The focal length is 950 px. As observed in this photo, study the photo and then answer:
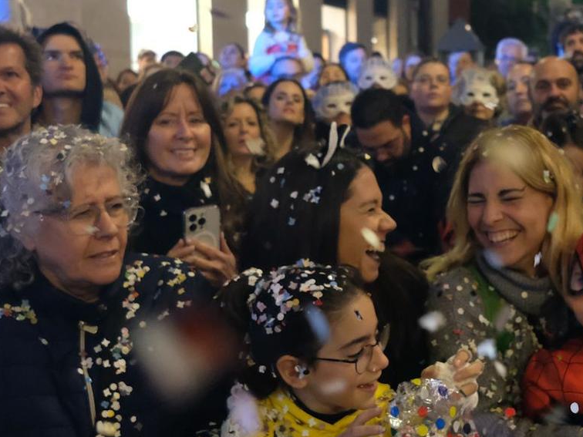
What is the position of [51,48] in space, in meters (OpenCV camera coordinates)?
(-1.04, -0.75, 4.24)

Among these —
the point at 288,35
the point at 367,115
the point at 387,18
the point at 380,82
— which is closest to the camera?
the point at 367,115

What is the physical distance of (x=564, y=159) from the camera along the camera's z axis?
2.64m

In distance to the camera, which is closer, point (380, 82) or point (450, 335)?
point (450, 335)

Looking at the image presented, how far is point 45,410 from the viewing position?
2108mm

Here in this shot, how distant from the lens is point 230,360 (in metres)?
2.27

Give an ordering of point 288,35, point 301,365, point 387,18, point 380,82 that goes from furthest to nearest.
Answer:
1. point 387,18
2. point 288,35
3. point 380,82
4. point 301,365

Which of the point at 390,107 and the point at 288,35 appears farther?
the point at 288,35

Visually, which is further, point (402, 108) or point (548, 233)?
point (402, 108)

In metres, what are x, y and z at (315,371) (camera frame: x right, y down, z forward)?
(0.06, 0.32, 2.05)

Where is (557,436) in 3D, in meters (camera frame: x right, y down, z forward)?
(0.59, 0.48, 2.07)

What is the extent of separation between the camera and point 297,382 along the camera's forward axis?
2062 mm

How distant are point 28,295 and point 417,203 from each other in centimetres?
243

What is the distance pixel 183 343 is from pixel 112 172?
43 cm

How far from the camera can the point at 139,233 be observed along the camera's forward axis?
3.37m

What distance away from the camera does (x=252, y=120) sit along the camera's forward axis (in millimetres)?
4873

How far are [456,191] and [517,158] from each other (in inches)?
8.7

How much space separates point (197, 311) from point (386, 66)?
6.02 m

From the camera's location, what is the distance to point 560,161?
103 inches

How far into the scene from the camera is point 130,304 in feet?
7.36

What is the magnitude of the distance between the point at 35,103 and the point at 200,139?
0.70 metres

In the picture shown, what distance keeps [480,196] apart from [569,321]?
0.43 m

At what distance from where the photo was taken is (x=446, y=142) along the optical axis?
16.1ft
